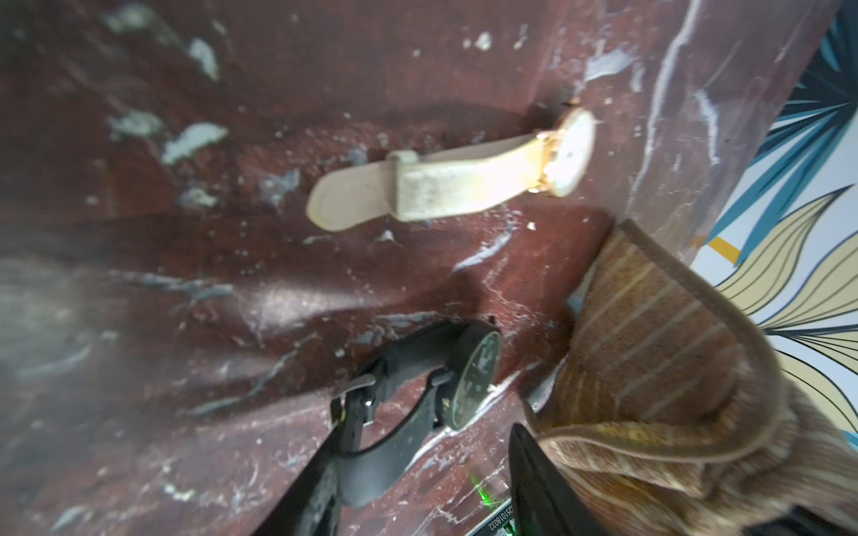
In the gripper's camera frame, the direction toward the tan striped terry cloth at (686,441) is down.
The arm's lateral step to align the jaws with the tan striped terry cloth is 0.109 m to the right.
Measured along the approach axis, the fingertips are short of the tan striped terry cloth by 0.019 m.
